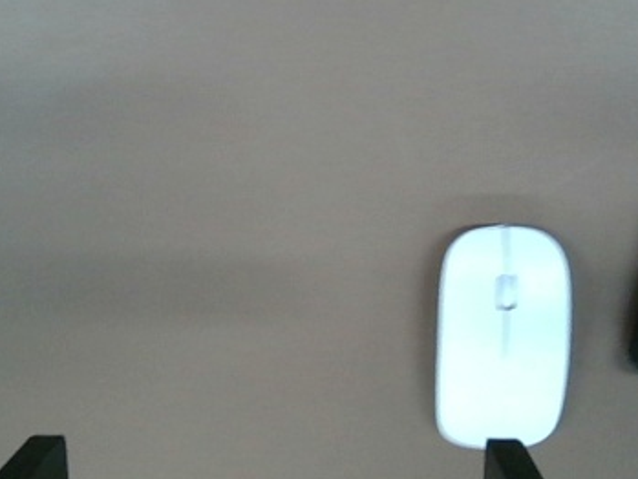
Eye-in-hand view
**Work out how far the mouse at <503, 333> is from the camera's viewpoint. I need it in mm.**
316 millimeters

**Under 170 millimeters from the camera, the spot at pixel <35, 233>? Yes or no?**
no

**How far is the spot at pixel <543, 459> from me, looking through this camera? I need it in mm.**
358 millimeters

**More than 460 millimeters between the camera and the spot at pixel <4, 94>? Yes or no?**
no

